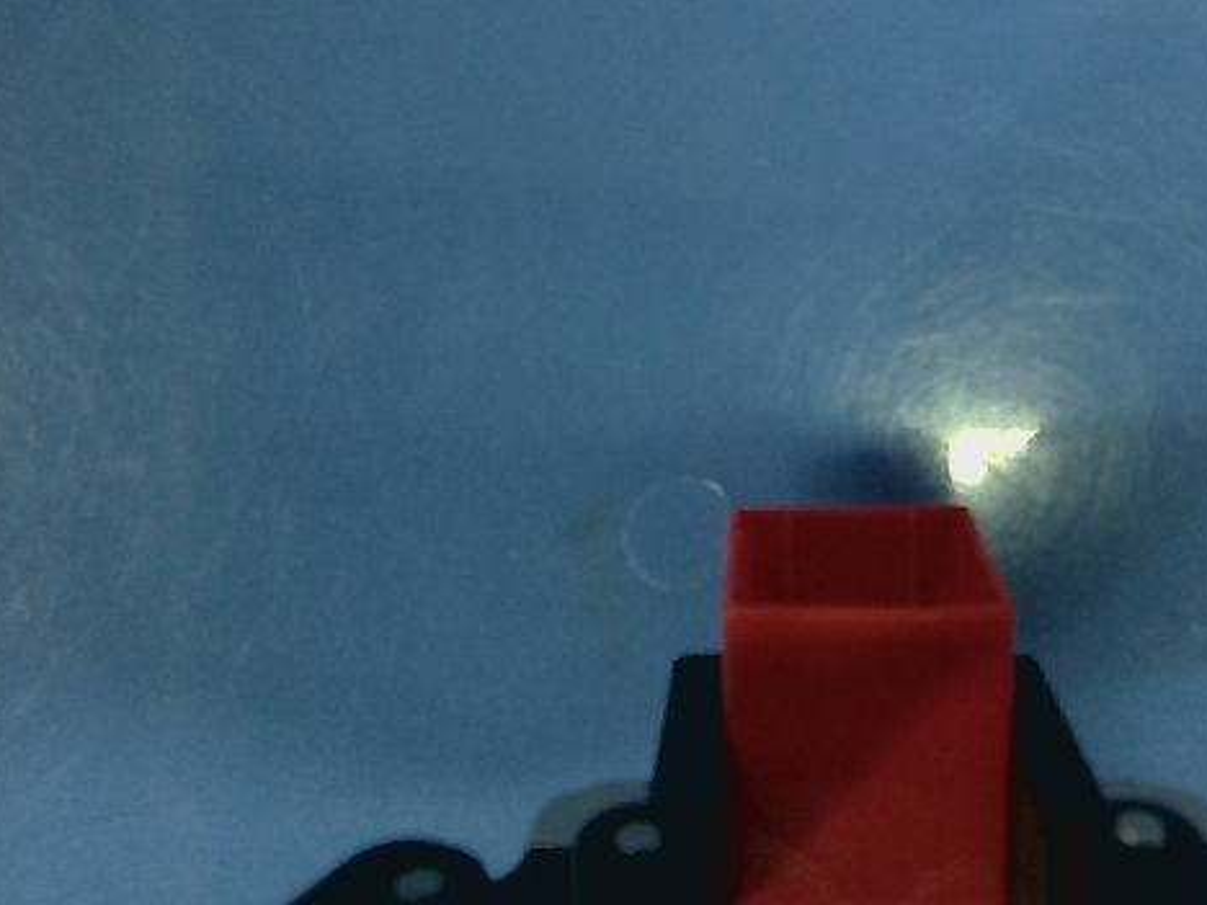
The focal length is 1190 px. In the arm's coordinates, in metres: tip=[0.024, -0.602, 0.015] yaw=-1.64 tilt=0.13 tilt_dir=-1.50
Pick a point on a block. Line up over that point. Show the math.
Block: pixel (865, 687)
Spot straight below the gripper: (867, 719)
Error right in the picture ≈ -0.005 m
Error up in the picture ≈ 0.016 m
Picture right, in the arm's axes = (cos(yaw), sin(yaw)) = (cos(-1.64), sin(-1.64)) = (-0.069, -0.998)
Picture up, in the arm's axes = (-sin(yaw), cos(yaw)) = (0.998, -0.069)
Move = error right × picture right + error up × picture up = -0.005 × (-0.069, -0.998) + 0.016 × (0.998, -0.069) = (0.016, 0.004) m
New position = tip + move = (0.024, -0.602) + (0.016, 0.004) = (0.040, -0.598) m
Distance to move = √(0.016² + 0.004²) = 0.016 m
Lined up already (within 0.02 m)? 0.016 < 0.02, so yes
